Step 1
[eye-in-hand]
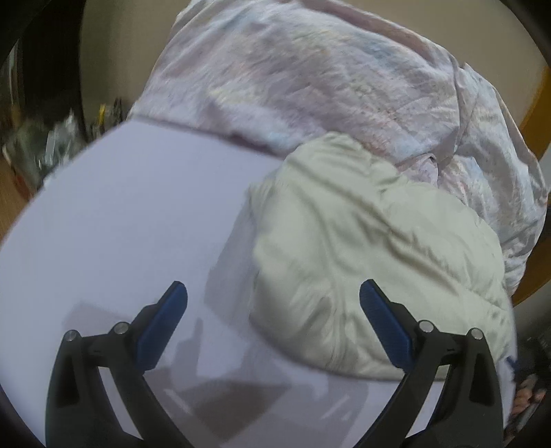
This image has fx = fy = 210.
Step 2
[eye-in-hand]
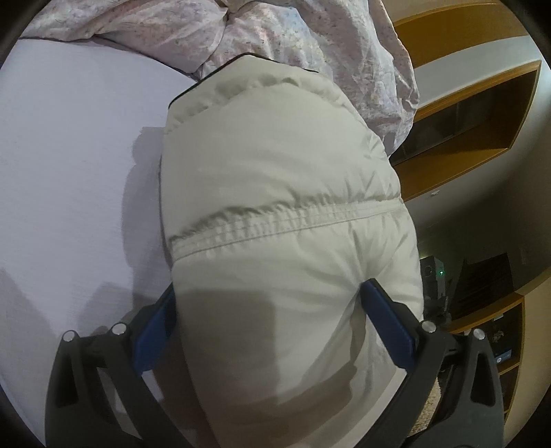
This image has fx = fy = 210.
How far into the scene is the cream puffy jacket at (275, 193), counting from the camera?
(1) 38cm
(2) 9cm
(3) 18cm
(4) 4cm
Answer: 2
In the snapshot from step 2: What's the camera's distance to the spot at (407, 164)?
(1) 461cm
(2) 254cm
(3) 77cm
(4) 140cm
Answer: 4
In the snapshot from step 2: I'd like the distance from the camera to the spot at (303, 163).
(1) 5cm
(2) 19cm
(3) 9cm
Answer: 3
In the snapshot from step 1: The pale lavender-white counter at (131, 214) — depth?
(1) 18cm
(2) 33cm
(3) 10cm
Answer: 1
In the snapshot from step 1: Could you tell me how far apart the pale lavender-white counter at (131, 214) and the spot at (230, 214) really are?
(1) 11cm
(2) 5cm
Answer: 1
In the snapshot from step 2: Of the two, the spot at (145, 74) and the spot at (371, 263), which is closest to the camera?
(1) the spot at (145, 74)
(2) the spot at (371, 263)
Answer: 2
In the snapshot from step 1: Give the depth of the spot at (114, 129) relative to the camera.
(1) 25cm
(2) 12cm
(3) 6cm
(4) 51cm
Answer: 1
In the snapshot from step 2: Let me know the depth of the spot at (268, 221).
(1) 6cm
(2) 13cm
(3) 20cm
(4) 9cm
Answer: 4
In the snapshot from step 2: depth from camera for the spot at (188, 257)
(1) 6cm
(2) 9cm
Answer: 2
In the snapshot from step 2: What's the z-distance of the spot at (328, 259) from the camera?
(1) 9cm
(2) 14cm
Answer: 1
